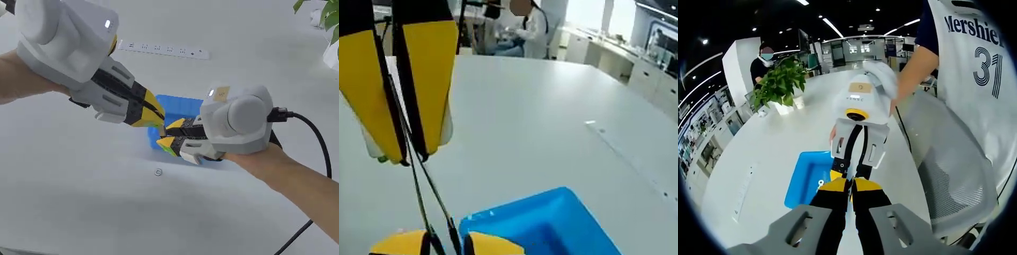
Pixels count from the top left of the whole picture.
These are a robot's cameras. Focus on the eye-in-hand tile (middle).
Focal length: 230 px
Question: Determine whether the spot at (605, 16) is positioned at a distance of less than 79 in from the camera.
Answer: No

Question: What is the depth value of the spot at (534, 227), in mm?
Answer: 226

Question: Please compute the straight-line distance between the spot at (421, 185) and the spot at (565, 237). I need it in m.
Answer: 0.172

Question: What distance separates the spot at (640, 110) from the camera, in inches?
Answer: 28.1

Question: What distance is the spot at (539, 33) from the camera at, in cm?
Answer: 201.5

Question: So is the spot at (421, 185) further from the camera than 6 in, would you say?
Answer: Yes

